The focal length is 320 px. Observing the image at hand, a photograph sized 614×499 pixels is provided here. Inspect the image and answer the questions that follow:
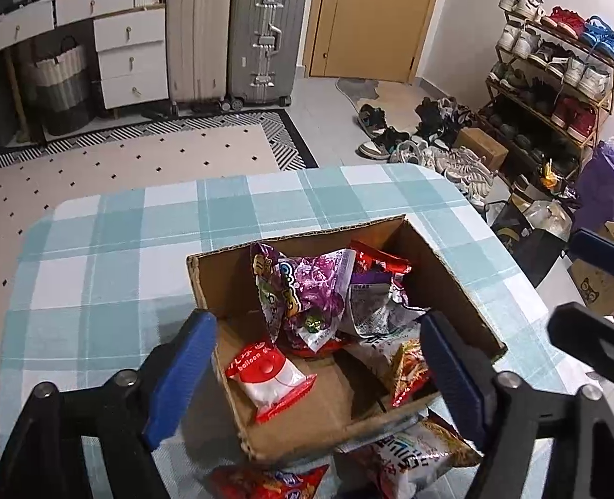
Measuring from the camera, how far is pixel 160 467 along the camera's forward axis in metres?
0.200

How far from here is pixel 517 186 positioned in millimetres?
1321

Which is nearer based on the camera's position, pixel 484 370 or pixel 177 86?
pixel 484 370

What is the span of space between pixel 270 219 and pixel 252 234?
1.34 inches

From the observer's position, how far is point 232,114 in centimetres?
147.1

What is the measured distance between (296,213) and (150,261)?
196 millimetres

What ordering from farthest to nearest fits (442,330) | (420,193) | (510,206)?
(510,206), (420,193), (442,330)

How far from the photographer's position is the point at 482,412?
6.7 cm

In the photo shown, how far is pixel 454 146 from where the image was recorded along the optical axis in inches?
56.07

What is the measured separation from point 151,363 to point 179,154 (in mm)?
1285

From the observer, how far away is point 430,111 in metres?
1.632

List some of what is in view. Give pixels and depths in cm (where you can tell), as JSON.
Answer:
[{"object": "open cardboard box", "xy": [450, 282], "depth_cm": 24.3}, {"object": "purple bag", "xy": [306, 287], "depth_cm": 23.7}, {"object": "red-and-white packet", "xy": [270, 378], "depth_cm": 24.3}, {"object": "red packet", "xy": [378, 259], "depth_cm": 27.7}, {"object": "checked cloth", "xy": [120, 241], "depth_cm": 34.7}, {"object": "shoe rack", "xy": [553, 81]}]

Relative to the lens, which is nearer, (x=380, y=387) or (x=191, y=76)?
(x=380, y=387)

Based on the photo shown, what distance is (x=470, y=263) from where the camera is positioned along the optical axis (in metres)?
0.398

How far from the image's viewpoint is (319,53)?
6.135 feet

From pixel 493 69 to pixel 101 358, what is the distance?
6.209 feet

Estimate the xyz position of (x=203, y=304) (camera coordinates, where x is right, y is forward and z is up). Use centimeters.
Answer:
(-6.9, 20.2, -3.7)

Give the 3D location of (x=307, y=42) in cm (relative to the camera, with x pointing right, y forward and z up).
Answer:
(-1.1, 178.0, 136.5)
